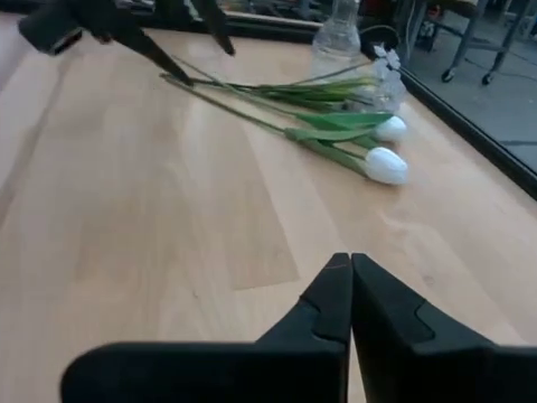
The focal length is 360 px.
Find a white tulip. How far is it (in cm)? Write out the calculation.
Pixel: (385, 166)
Edge pixels: (364, 160), (407, 171)
Size in the image = √((407 − 364)² + (171 − 160)²) = 44 px
Physical size ≈ 4.3 cm
Distance from the camera = focal length × physical size / size in the image = 360 × 4.3 / 44 = 35.2 cm
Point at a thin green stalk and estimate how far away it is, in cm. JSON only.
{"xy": [265, 124], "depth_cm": 41.8}
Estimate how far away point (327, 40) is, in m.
0.510
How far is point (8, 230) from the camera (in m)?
0.235
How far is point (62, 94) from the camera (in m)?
0.381
